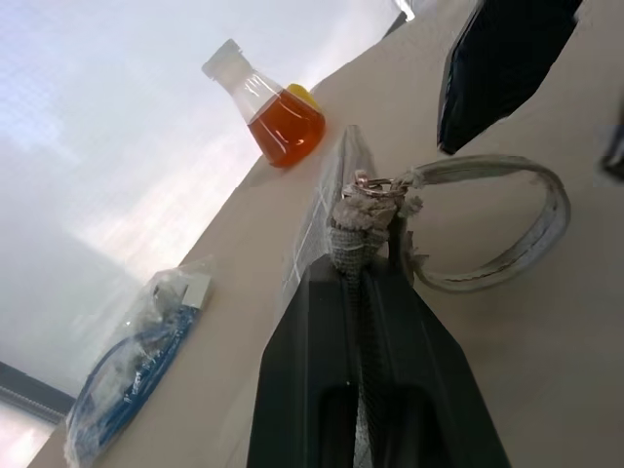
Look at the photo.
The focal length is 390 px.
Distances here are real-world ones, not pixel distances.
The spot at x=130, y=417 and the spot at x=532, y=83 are 0.434 meters apart.
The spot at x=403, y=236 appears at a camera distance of 0.085 meters.
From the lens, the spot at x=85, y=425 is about 0.381 meters away.
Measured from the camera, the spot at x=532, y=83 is 0.120 meters away.
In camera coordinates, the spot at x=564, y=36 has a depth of 0.116 meters.
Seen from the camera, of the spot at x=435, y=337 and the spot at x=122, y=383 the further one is the spot at x=122, y=383.
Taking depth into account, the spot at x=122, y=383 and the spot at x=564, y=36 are 0.466 meters apart.
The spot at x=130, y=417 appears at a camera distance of 0.383 meters.
